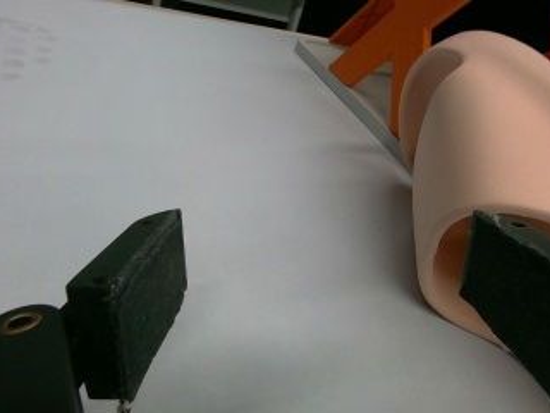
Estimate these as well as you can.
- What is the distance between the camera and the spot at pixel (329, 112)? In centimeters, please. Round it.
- 31 centimeters.
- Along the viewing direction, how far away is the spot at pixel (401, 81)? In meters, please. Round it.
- 0.28 meters.
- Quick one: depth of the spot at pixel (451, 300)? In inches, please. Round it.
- 7 inches.
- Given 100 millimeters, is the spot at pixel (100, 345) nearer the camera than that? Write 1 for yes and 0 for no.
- 1
